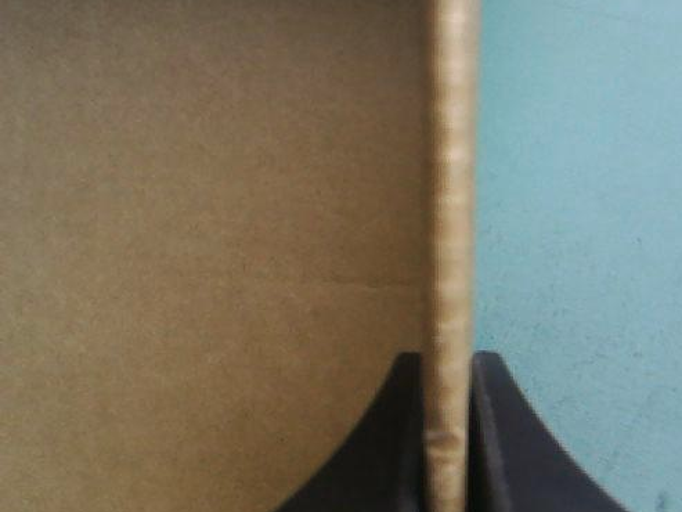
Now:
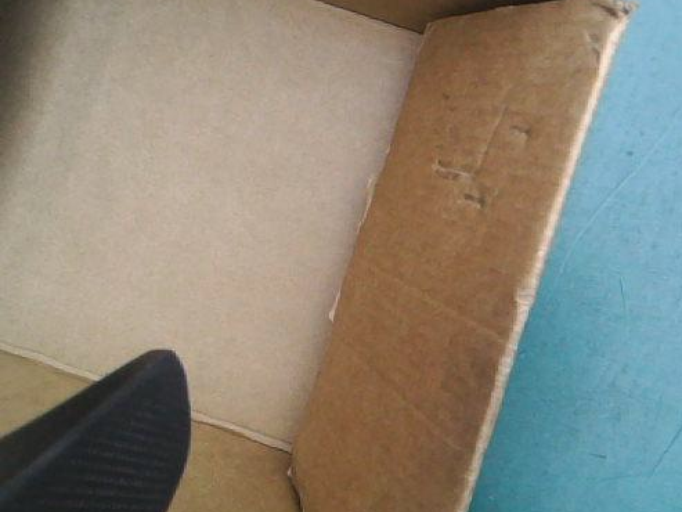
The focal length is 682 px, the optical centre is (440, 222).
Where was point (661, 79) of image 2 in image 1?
[502, 300]
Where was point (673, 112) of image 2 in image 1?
[510, 322]
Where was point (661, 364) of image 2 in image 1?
out of view
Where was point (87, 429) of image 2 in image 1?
on the gripper
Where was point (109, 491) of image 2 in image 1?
on the gripper
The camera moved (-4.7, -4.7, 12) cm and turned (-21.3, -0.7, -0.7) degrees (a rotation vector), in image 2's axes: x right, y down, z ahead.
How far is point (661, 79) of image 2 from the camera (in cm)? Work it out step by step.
In image 1: (502, 300)
Lens distortion: small
With the camera's turn undone = (502, 300) rotated by (21.3, 0.7, 0.7) degrees = (513, 43)
Shift in x = 513 − 661 = -148 px
Pixels from centre = 513 − 440 = 73 px
Depth = (focal length × move right − pixels from centre × move ahead) / shift = (682 × (-4.7) − 73 × 12) / (-148) = (-3205.4 − 876) / (-148) = -4081.4 / (-148) = 27.6 cm
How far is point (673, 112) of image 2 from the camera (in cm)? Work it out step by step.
In image 1: (510, 322)
Lens distortion: small
With the camera's turn undone = (510, 322) rotated by (21.3, 0.7, 0.7) degrees = (520, 66)
Shift in x = 520 − 673 = -153 px
Pixels from centre = 520 − 440 = 80 px
Depth = (focal length × move right − pixels from centre × move ahead) / shift = (682 × (-4.7) − 80 × 12) / (-153) = (-3205.4 − 960) / (-153) = -4165.4 / (-153) = 27.2 cm
